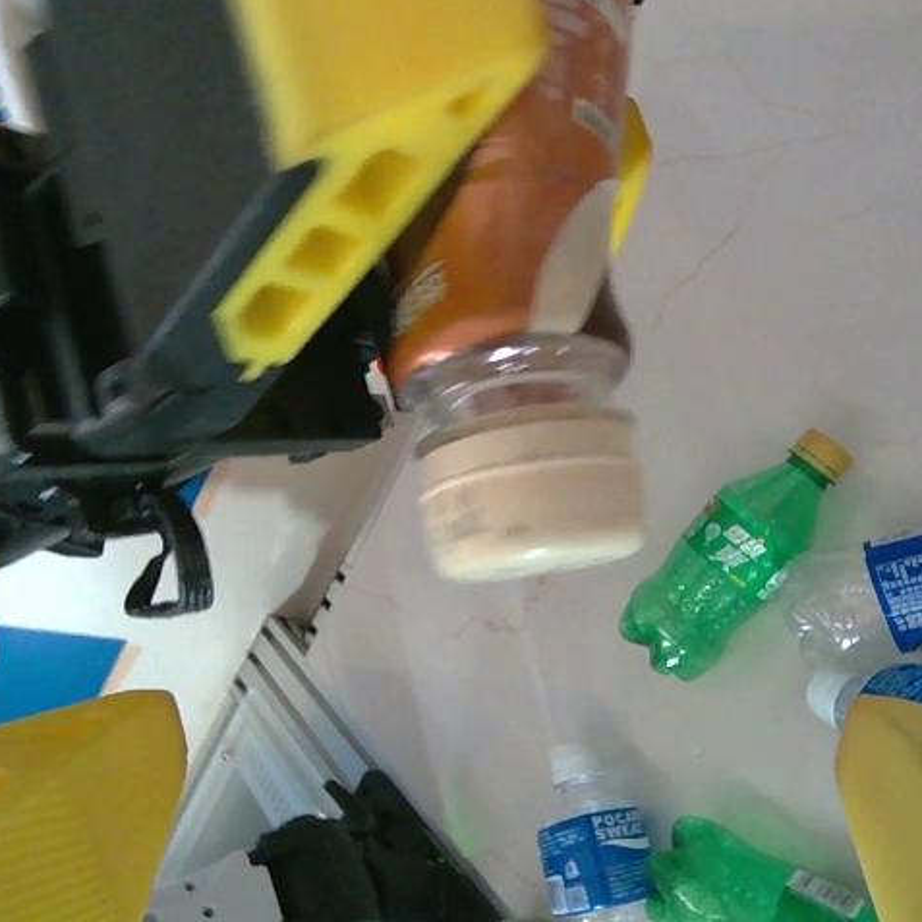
If you were moving the green bottle at <718, 878> instead, would you move it right or left, as the camera sees it, to put it dead centre?

left

If the robot turns its camera a little to the left, does the green bottle at <718, 878> move toward the middle of the view?

no

